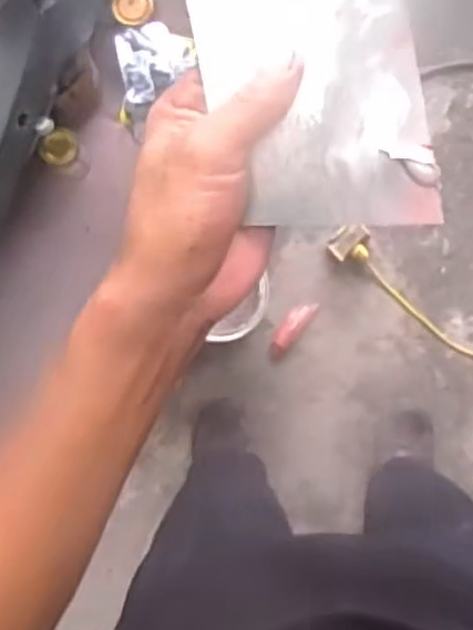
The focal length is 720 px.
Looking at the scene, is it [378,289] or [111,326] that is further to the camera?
[378,289]

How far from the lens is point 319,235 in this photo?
1.382m

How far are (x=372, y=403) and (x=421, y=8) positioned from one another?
2.730ft

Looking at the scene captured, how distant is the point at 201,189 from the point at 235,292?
0.060 meters

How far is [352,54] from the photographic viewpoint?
320mm

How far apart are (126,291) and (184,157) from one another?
62 mm

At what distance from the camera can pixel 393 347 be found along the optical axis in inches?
54.51

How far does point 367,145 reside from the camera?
1.074 feet

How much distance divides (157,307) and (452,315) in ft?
3.903

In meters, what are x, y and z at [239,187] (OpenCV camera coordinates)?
(0.002, -0.055, 0.309)

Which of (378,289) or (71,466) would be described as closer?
(71,466)

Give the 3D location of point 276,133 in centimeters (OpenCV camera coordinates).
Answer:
(1.8, -8.5, 32.8)

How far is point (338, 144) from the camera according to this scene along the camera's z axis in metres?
0.328

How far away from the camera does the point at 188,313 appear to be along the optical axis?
33.2 centimetres

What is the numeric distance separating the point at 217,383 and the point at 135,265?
41.56 inches

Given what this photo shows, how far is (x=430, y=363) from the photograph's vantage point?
1.394 m

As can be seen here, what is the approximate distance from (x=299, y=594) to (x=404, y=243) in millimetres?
1016

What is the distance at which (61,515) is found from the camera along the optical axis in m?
0.345

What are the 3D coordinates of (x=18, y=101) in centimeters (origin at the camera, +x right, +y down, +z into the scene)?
(-27.6, -27.4, 92.8)

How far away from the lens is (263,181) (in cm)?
33.4
